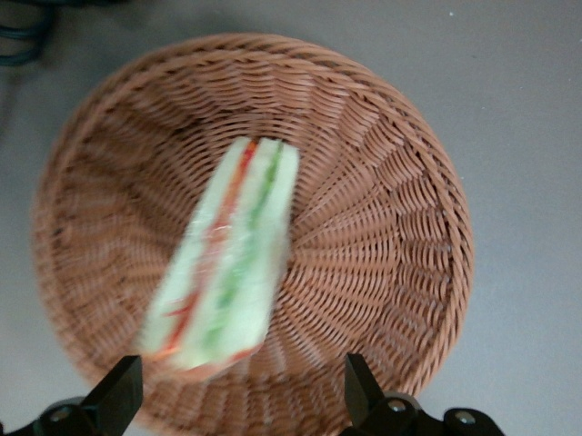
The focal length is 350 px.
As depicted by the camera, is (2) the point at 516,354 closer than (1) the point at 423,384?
No

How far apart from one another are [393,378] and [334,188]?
144 mm

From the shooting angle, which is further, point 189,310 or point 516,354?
point 516,354

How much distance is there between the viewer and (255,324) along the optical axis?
21.6cm

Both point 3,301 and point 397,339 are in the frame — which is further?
point 3,301

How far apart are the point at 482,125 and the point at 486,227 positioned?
0.078 m

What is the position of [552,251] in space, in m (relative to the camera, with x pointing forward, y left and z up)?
(0.276, -0.204, -0.022)

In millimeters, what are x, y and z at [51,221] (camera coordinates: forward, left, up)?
(230, 159, 1)

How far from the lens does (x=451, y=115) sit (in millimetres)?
260

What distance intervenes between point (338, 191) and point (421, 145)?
70 millimetres

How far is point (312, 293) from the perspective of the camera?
0.279 metres

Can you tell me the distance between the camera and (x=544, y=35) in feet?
0.812

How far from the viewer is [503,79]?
254mm

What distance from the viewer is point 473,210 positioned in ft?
0.896

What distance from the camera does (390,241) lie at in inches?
10.45

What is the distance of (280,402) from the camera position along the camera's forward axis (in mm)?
275

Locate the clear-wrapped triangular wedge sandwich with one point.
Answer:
(228, 263)

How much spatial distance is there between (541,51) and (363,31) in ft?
0.417
